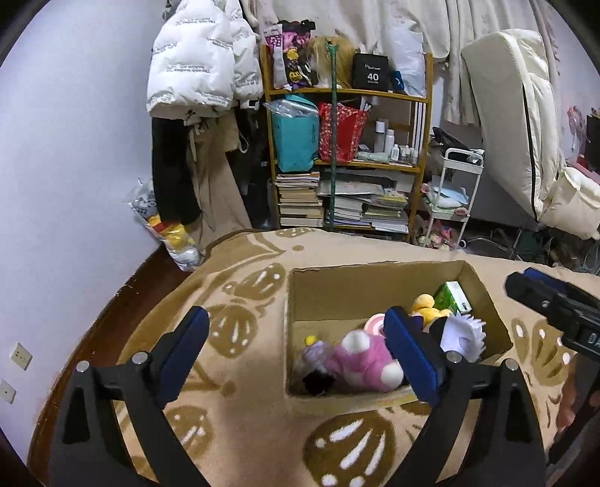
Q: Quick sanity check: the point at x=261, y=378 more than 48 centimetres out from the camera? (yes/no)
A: no
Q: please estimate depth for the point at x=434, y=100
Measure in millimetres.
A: 909 millimetres
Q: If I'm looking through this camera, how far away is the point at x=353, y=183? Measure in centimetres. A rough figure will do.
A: 106 centimetres
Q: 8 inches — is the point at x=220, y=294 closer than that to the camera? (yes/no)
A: no
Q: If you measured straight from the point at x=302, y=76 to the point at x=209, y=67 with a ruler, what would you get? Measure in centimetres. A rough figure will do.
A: 43 centimetres
